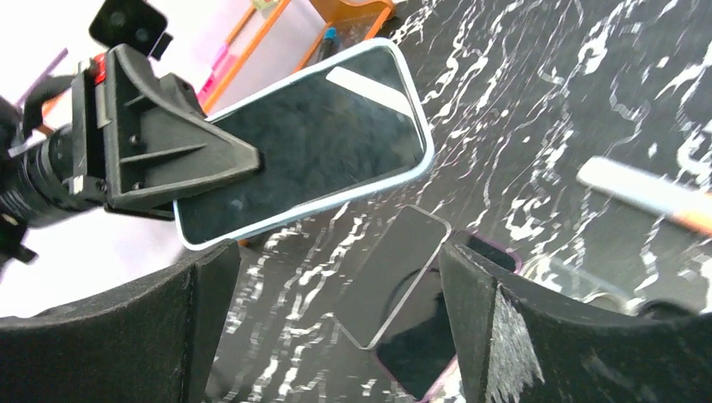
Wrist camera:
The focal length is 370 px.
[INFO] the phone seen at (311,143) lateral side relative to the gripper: left
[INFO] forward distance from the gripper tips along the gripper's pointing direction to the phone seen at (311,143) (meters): 0.06
